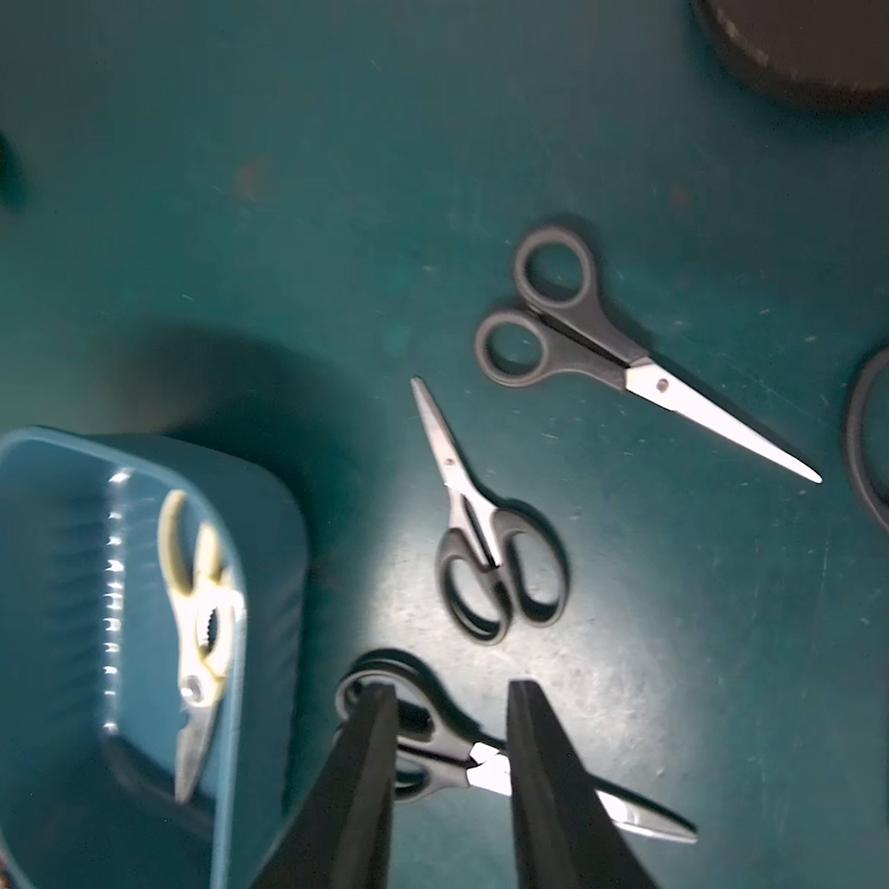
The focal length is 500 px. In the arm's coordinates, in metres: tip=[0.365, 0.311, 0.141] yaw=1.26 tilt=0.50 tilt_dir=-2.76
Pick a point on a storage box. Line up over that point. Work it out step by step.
Storage box: pixel (50, 616)
Where the gripper would land: (427, 724)
Offset right in the image ≈ -0.262 m
Offset up in the image ≈ -0.060 m (measured in the arm's xy plane; from this camera angle, the point appears above the landing spot)
Image right, in the arm's axes = (cos(yaw), sin(yaw)) = (cos(1.26), sin(1.26)) = (0.306, 0.952)
Image up, in the arm's axes = (-sin(yaw), cos(yaw)) = (-0.952, 0.306)
Move = offset right × image right + offset up × image up = -0.262 × (0.306, 0.952) + (-0.060) × (-0.952, 0.306) = (-0.023, -0.268) m
New position = tip + move = (0.365, 0.311) + (-0.023, -0.268) = (0.342, 0.043) m
Distance to move = √((-0.023)² + (-0.268)²) = 0.269 m
Already lined up (within 0.02 m)? 0.269 ≥ 0.02, so no
